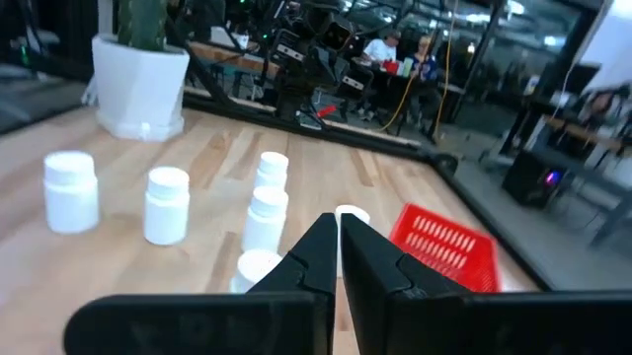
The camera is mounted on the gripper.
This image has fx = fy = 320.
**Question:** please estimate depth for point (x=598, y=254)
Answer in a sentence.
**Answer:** Point (x=598, y=254) lies at roughly 265.9 cm from the camera.

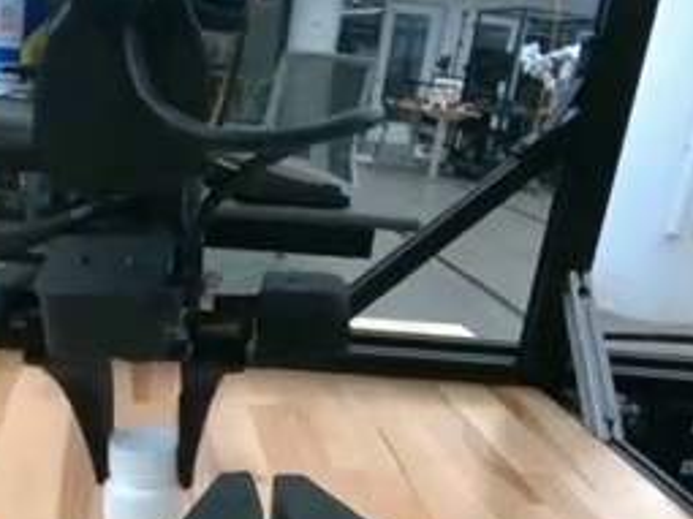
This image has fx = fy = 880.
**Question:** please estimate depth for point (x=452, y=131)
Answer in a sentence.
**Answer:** Point (x=452, y=131) lies at roughly 419.3 cm from the camera.

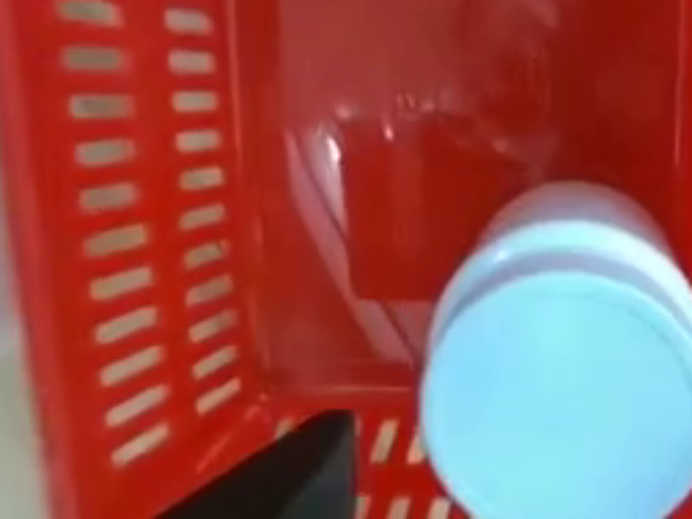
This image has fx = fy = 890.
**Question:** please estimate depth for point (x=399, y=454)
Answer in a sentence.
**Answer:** Point (x=399, y=454) lies at roughly 16.7 cm from the camera.

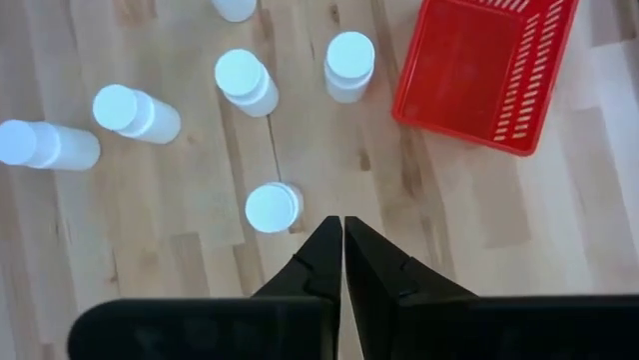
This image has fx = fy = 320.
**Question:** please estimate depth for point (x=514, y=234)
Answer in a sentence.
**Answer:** Point (x=514, y=234) lies at roughly 29.9 cm from the camera.

